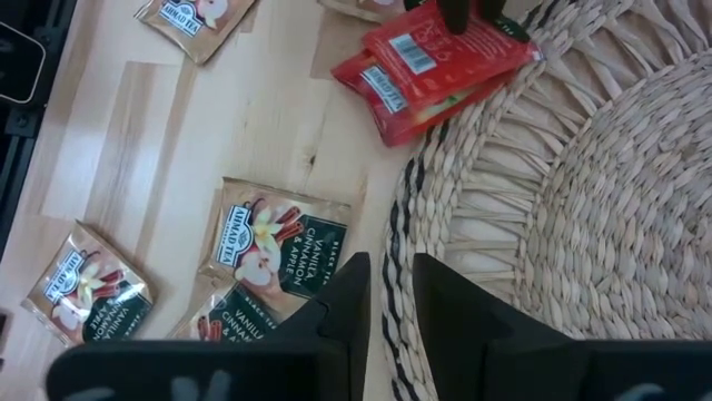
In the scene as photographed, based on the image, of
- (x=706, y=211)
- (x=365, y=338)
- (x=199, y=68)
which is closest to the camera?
(x=365, y=338)

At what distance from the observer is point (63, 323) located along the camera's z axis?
0.21 meters

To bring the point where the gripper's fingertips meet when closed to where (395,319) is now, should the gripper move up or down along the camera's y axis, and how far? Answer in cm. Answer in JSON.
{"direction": "down", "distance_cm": 3.9}

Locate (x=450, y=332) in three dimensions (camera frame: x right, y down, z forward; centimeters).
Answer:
(1.9, 2.7, 7.5)

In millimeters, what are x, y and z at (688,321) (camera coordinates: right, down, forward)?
(145, 51, 156)

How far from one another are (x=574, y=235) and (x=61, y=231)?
0.30m

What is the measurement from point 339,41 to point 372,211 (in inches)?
4.03

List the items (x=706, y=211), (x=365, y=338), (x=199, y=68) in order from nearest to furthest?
(x=365, y=338)
(x=706, y=211)
(x=199, y=68)

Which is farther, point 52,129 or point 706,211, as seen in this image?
point 52,129

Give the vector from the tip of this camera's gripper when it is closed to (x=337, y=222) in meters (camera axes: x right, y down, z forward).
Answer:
(-0.021, -0.008, 0.084)

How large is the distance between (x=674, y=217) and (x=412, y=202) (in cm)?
12.0

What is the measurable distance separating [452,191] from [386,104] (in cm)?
5.7

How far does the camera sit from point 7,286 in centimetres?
22.7

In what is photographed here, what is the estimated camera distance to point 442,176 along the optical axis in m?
0.18

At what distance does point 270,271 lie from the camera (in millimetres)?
193

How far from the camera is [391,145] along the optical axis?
0.633 feet

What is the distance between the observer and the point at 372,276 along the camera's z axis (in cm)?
18.7

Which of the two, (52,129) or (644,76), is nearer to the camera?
(644,76)

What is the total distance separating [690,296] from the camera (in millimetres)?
157

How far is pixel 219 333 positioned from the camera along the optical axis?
0.19m

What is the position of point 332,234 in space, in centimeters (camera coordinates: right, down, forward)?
(-1.3, 1.7, 19.2)

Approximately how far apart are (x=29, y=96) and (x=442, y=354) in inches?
11.64

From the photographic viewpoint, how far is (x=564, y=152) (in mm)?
177

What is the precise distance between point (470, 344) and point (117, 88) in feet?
0.87

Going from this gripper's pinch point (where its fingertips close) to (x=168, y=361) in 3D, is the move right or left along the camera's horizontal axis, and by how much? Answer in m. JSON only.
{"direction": "left", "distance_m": 0.029}

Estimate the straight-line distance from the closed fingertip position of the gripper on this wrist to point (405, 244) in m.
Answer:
0.08

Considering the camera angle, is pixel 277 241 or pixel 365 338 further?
pixel 277 241
